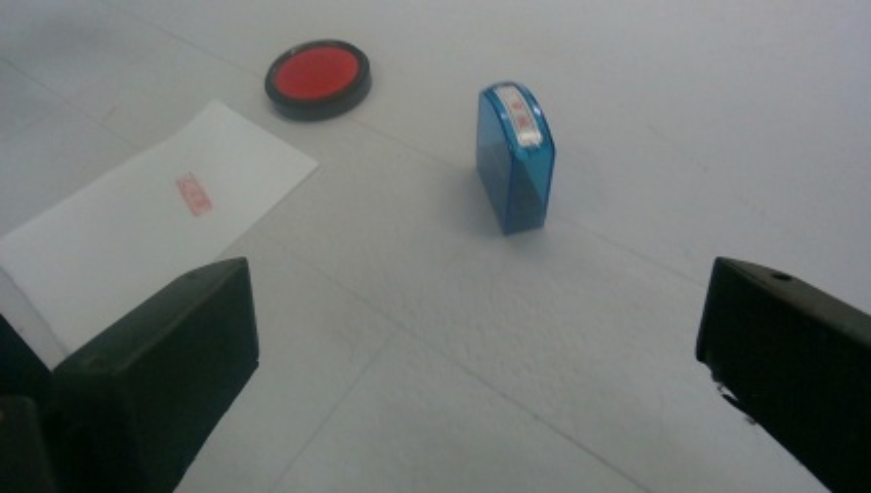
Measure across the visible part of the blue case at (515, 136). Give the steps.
True size ≈ 6.8 cm
Edge pixels: (515, 83), (515, 231)
Apparent size = 231 - 83 = 148 px
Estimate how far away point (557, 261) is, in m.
0.212
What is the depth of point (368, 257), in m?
0.223
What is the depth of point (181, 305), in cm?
6.8
